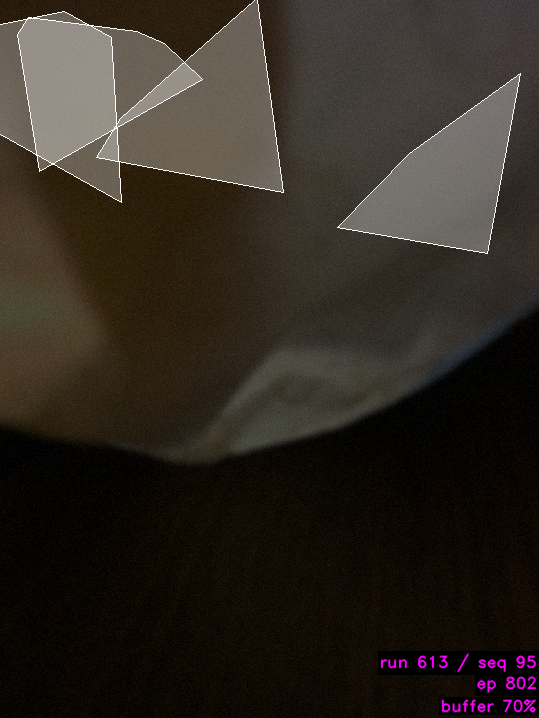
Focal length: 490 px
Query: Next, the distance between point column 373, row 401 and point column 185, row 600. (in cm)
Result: 3.7 cm.
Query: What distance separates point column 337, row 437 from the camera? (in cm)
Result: 6.8 cm.
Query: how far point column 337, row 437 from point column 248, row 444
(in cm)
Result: 1.5 cm.
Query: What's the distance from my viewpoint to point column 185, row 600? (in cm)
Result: 5.3 cm.
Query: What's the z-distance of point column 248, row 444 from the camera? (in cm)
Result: 7.5 cm.
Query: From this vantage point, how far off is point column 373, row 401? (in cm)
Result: 7.2 cm.
